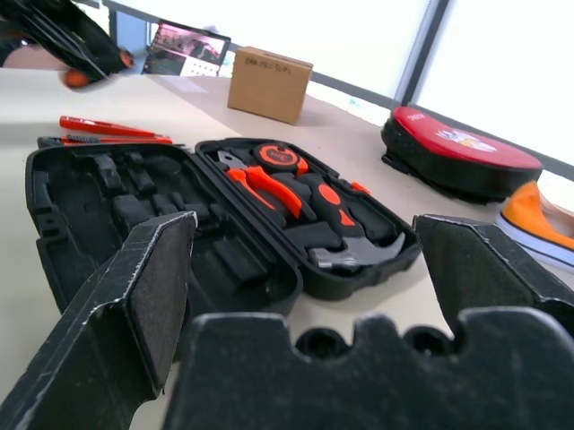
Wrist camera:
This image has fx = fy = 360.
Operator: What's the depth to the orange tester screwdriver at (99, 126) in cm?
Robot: About 41.2 cm.
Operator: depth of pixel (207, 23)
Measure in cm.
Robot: About 112.3 cm.
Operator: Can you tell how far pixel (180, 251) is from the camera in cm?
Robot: About 8.8 cm.
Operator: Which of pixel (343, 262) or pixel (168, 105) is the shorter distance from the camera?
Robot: Pixel (343, 262).
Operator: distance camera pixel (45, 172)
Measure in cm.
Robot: About 28.9 cm.
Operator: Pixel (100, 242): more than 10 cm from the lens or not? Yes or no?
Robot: Yes.
